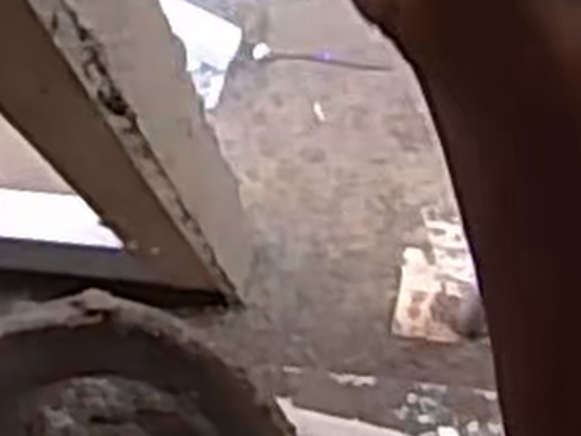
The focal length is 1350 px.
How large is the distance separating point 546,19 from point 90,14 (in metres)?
0.757

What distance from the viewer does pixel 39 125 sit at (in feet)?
4.477

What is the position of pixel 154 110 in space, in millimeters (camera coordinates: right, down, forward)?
(-137, -107, 1364)

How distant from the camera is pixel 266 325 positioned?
8.255 ft

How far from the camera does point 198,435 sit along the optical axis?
869 mm

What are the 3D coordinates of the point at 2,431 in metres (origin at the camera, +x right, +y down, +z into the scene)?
(-0.179, 0.132, 0.825)

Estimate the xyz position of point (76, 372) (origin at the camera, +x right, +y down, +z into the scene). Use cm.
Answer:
(-13.5, 9.8, 84.5)

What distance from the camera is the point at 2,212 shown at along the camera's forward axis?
213.2 cm

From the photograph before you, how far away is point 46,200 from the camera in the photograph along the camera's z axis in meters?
2.126

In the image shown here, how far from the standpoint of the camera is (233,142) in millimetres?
2545

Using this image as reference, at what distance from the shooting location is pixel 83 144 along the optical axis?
1408 millimetres

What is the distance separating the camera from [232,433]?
2.774 feet

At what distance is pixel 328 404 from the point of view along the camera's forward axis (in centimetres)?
250.9
